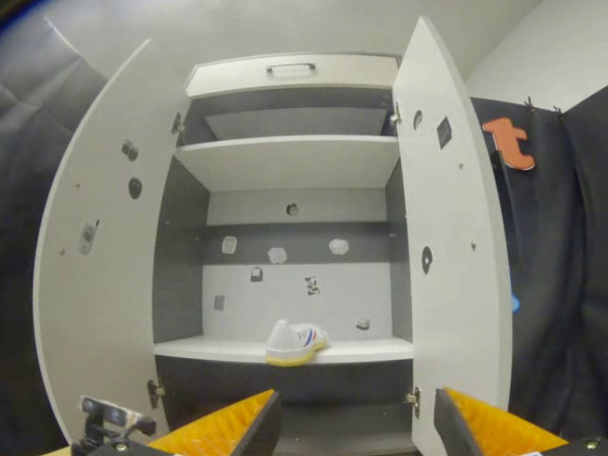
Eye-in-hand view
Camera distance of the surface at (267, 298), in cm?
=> 75.6 cm.
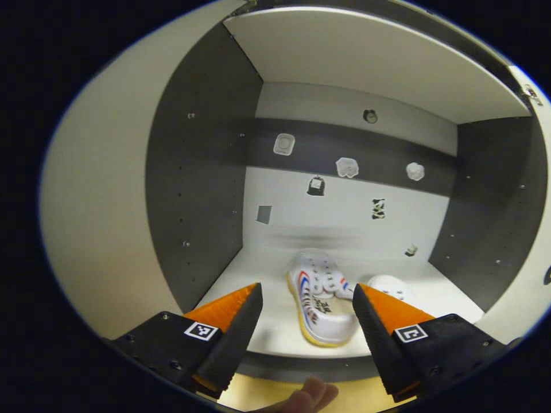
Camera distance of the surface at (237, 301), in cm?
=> 11.5 cm.
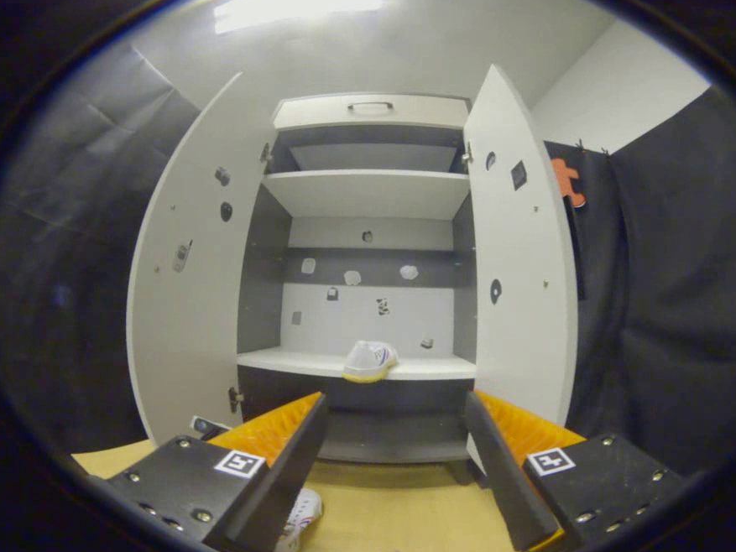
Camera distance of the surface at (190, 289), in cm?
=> 33.5 cm.
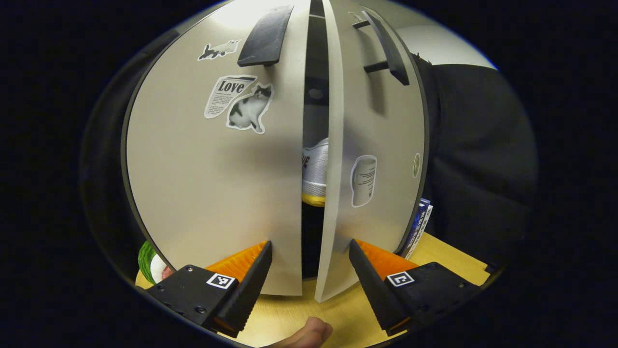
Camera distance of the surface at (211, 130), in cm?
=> 10.4 cm.
